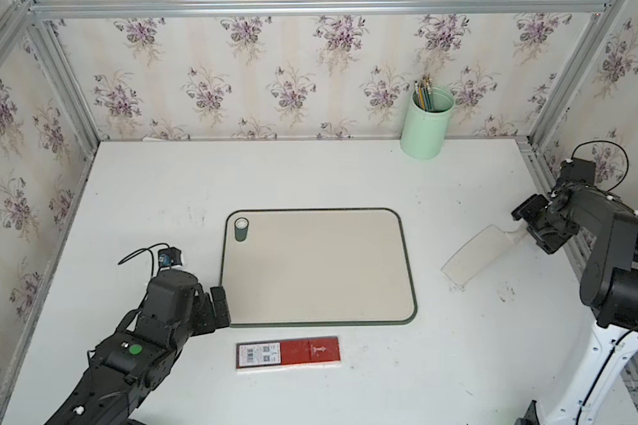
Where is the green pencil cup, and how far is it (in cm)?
(423, 134), 114.4 cm
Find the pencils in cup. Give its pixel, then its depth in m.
(422, 95), 1.110 m
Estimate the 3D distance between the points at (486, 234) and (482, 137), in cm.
34.5
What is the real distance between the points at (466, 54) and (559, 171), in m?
0.366
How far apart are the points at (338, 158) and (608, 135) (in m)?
0.617
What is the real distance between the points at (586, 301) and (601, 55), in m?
0.697
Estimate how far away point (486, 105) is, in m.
1.203
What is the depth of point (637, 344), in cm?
57.6
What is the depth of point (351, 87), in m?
1.161
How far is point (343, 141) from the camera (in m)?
1.257
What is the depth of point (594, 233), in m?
0.671
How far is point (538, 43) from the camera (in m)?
1.073
